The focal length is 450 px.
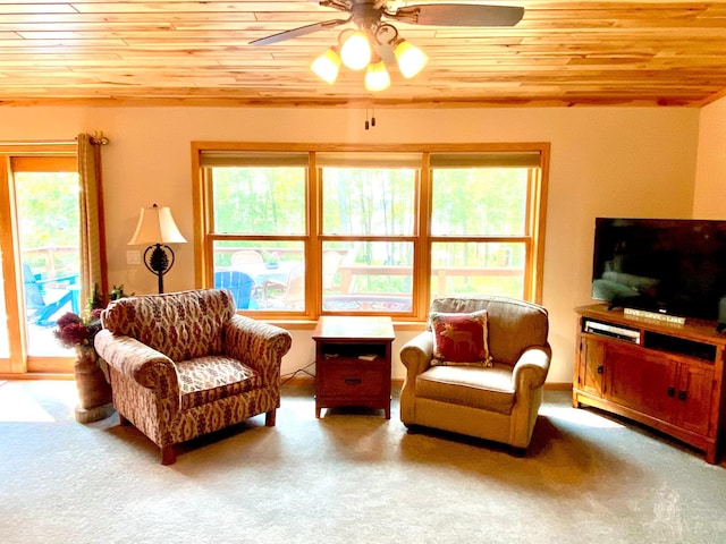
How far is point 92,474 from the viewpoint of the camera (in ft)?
8.47

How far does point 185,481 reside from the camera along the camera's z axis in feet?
8.26

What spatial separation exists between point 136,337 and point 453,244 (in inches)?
99.8

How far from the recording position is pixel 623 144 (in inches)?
144

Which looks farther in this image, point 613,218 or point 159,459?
point 613,218

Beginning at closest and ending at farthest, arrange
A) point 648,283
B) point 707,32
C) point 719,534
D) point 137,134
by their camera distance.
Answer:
point 719,534 → point 707,32 → point 648,283 → point 137,134

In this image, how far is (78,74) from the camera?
3227 mm

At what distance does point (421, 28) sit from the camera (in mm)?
2533

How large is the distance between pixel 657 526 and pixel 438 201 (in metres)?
2.59

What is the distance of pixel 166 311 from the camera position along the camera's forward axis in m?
3.17

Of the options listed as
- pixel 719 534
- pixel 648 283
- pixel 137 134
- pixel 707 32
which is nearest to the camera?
pixel 719 534

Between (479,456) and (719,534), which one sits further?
(479,456)

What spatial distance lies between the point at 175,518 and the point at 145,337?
49.8 inches

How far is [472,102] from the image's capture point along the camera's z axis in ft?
12.0

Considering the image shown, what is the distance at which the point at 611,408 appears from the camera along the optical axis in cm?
325

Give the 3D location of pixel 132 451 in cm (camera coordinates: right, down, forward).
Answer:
(-145, 113, 283)

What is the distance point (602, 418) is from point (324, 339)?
2.12 metres

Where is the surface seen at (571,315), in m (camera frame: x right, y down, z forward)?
(1.77, 0.37, 3.84)

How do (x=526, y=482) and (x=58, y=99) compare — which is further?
(x=58, y=99)

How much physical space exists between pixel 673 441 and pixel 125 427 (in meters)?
3.71

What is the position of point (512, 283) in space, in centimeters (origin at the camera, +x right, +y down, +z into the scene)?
(130, 10, 393)

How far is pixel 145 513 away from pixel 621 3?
11.5 ft

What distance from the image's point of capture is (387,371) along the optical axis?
10.5 feet
